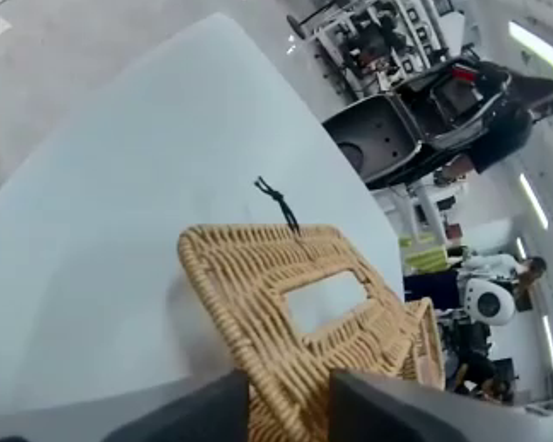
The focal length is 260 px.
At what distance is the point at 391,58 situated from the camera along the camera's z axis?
361.6 centimetres

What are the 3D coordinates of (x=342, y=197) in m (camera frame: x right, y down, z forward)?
(0.115, -0.043, 0.445)

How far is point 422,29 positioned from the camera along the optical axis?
3.223 meters

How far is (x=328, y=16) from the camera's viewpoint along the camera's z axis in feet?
11.622

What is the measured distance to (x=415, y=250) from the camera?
6.193ft

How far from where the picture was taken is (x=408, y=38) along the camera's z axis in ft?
11.149

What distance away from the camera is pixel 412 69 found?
3.684 metres

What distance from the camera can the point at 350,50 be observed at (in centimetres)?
360.2

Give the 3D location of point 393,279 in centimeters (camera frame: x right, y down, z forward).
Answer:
(27.4, 13.4, 56.0)

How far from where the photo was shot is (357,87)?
13.272 feet

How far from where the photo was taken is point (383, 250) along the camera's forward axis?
0.543 meters
